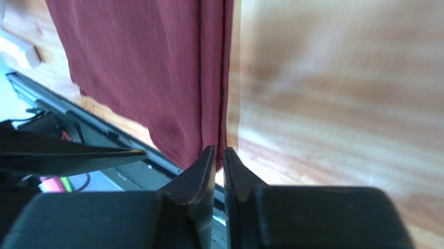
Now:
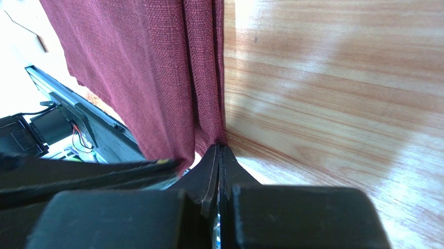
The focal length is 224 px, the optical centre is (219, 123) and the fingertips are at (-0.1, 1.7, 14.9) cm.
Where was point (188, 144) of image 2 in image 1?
[196, 147]
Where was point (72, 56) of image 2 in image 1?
[76, 66]
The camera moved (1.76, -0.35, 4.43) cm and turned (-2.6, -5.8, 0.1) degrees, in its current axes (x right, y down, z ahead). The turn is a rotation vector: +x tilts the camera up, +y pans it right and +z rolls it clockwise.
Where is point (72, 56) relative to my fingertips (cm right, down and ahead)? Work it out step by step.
Same point in image 1: (76, 66)
Lens distortion: small
With the camera's turn undone = (76, 66) rotated by (2.6, 5.8, -0.1) degrees = (104, 59)
Shift in x = 104 − 72 = 32 px
Pixels from centre = 104 − 219 = -115 px
Depth = (focal length × move right − pixels from centre × move ahead) / shift = (224 × 1.76 − (-115) × 4.43) / 32 = (394.24 − (-509.45)) / 32 = 903.69 / 32 = 28.2 cm
Right of the camera ≈ -18.7 cm
Down from the camera ≈ -8.6 cm
From the fingertips = (right, down, depth) − fingertips = (-18.7, -8.6, 28.2) − (-0.1, 1.7, 14.9) = (-18.6, -10.3, 13.3) cm
Would the fingertips close on that exact spot? no
